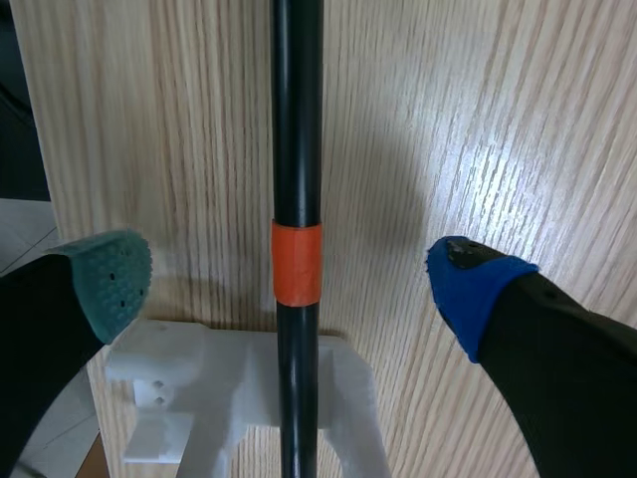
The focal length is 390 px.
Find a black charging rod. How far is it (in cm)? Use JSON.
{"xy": [297, 119], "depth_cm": 8.8}
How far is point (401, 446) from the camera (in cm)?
16.9
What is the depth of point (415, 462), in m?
0.174
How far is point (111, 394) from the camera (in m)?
0.153
